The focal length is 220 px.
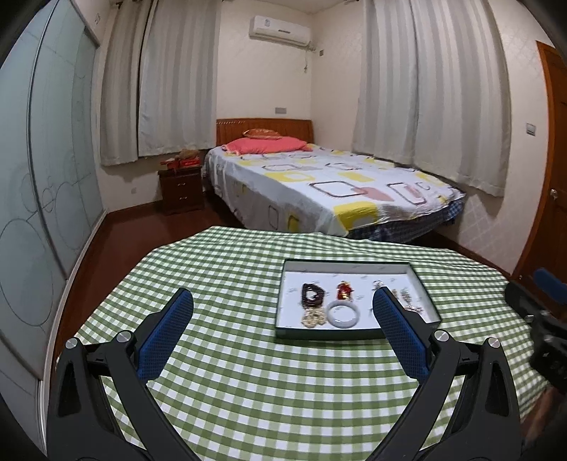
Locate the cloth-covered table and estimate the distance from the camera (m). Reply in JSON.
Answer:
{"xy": [220, 390], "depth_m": 0.252}

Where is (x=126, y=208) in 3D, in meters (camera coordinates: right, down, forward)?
(-1.857, -0.240, 2.087)

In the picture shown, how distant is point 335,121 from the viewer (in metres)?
2.495

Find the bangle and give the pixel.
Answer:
[343, 313]

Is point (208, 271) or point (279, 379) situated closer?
point (279, 379)

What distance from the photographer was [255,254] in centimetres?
59.8

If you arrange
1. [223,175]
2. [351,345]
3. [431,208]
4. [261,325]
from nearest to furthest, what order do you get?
[351,345]
[261,325]
[431,208]
[223,175]

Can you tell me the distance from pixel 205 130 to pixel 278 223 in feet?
5.784

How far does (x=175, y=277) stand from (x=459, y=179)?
1899 millimetres

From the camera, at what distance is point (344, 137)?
243.5 centimetres

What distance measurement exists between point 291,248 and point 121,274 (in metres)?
1.321

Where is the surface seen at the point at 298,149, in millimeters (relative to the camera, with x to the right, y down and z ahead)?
(157, -887, 2329)

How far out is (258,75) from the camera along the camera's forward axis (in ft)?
7.444

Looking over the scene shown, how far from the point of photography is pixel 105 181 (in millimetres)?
1819

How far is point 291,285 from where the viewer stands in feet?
1.593

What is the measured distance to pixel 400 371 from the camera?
0.889 feet

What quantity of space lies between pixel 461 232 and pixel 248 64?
294.6 centimetres

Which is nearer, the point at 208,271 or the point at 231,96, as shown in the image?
the point at 208,271

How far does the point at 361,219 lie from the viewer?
30.60 inches
